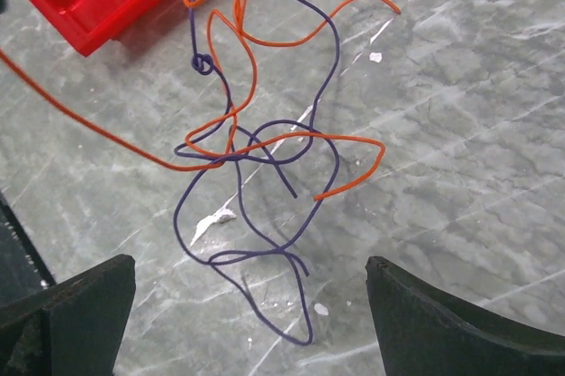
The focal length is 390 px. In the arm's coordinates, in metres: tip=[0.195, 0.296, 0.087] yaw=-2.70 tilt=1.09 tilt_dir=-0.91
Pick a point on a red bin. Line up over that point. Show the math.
Red bin: at (89, 22)
Where the gripper would land: (307, 271)
Gap right in the image ≈ -0.131 m
Gap up in the image ≈ 0.160 m
Image right, in the arm's axes = (cos(yaw), sin(yaw)) = (cos(-2.70), sin(-2.70)) = (-0.904, -0.427)
Image up, in the arm's axes = (-sin(yaw), cos(yaw)) = (0.427, -0.904)
Move = gap right × image right + gap up × image up = -0.131 × (-0.904, -0.427) + 0.160 × (0.427, -0.904) = (0.187, -0.089) m
Goal = tip + move = (0.195, 0.296) + (0.187, -0.089) = (0.382, 0.207) m
Distance to move = √(0.187² + (-0.089)²) = 0.207 m
Lined up before moving (within 0.02 m)? 0.207 ≥ 0.02, so no
